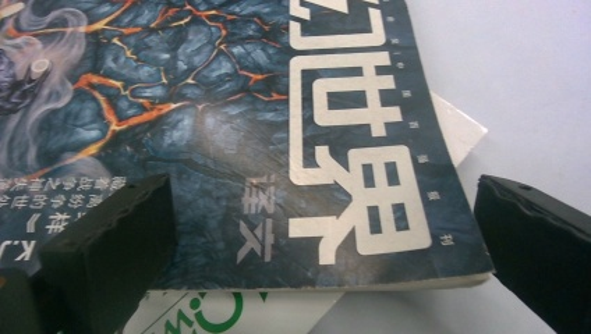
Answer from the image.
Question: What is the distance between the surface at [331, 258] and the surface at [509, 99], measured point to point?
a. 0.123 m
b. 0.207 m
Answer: a

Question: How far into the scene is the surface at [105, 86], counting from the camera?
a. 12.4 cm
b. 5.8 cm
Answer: a

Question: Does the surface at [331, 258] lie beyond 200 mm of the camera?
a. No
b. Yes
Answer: a

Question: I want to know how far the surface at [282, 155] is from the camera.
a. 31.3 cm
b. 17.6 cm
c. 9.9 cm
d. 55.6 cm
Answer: c

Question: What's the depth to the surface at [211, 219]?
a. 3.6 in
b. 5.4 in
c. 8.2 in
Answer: a

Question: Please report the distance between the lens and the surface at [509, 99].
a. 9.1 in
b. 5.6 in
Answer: b

